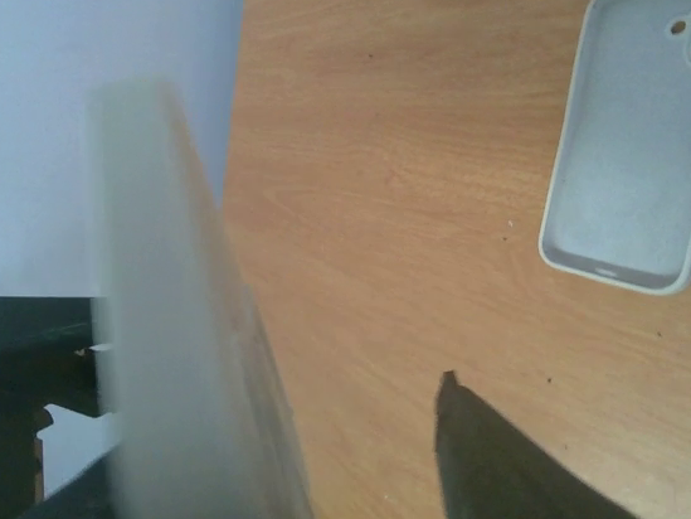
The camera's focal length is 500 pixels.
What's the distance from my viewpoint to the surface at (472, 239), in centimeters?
33.7
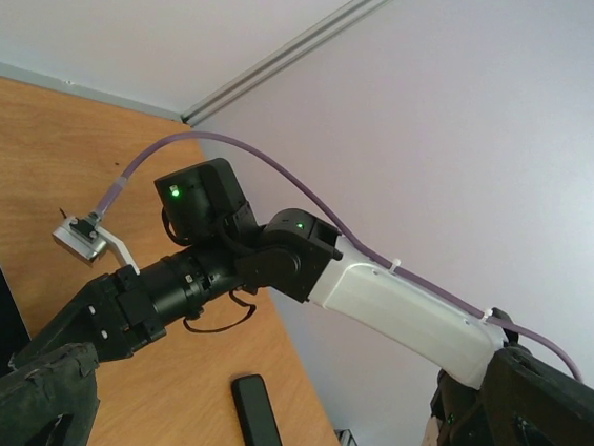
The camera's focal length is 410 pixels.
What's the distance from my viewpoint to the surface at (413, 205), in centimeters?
76.3
